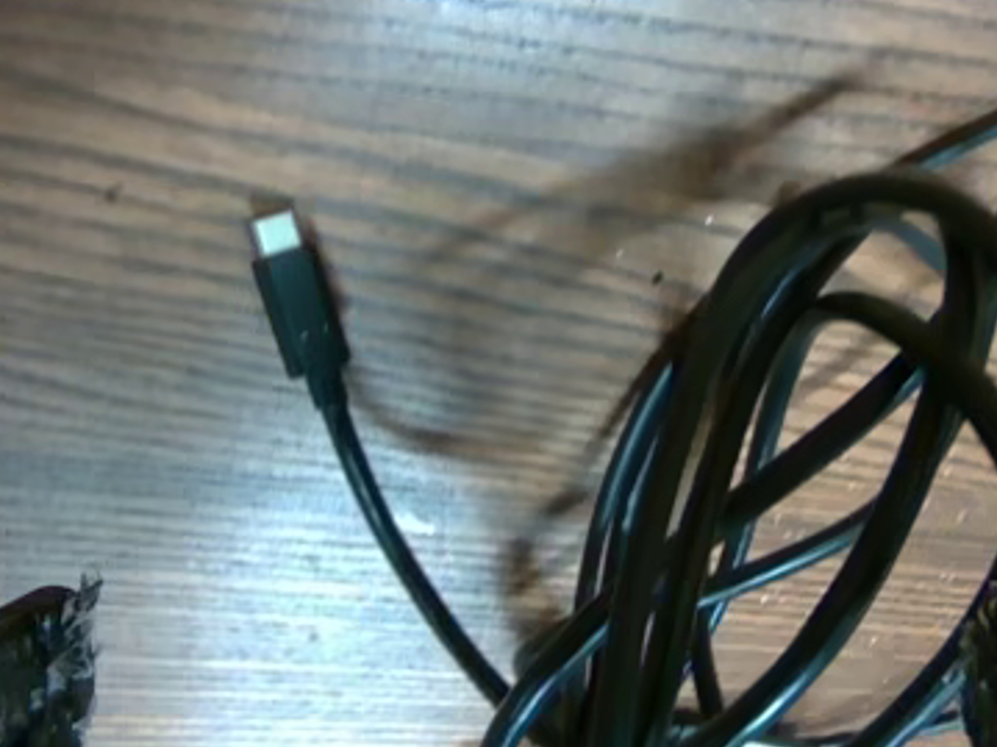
What vertical offset, in the gripper frame, lies between the small connector and the gripper's approach axis (mm)? Count up as positive.
10
How far past the fingertips, in the pointing direction, is the small connector (mm)?
81
In the left-right direction, how far is the small connector from the fingers (mm)? Positive means right.
-45
